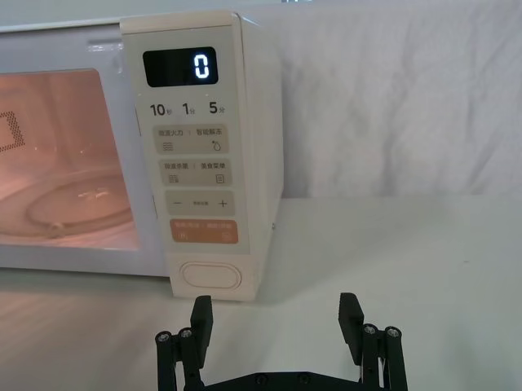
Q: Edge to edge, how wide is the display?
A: about 2.3 cm
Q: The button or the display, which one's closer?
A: the display
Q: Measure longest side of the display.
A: about 5.1 cm
